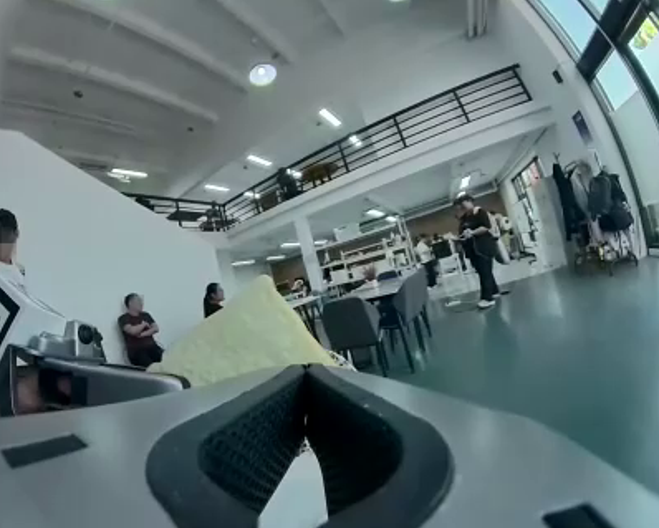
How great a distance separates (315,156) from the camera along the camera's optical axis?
5086 mm

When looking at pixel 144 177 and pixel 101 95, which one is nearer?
pixel 101 95

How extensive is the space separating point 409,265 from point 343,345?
10.290ft

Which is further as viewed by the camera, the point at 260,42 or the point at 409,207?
the point at 409,207

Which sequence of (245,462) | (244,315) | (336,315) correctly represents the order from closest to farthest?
(245,462), (244,315), (336,315)

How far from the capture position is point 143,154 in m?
5.186

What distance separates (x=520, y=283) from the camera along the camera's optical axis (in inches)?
139.48

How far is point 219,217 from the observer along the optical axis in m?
6.146

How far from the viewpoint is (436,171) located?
4651 millimetres

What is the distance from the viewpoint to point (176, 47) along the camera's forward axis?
2948 mm

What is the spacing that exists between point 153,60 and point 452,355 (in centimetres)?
637.3

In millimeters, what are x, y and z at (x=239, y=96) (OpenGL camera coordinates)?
(-2028, 3838, -4797)

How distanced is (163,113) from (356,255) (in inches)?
212.55

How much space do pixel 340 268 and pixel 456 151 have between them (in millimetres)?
3191

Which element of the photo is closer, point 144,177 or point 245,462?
point 245,462

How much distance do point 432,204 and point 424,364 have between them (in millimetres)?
4665

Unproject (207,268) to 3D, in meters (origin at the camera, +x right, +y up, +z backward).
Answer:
(-1.985, -0.103, -3.821)

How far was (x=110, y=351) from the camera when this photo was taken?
2.043 m

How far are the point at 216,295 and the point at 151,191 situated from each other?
5.832 metres

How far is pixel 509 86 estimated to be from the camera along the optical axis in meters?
3.303

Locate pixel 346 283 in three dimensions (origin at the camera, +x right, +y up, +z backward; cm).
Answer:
(36.3, -41.5, -522.0)

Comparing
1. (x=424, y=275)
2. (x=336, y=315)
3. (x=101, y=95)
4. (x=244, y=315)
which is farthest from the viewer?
(x=101, y=95)

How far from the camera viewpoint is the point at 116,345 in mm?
2147
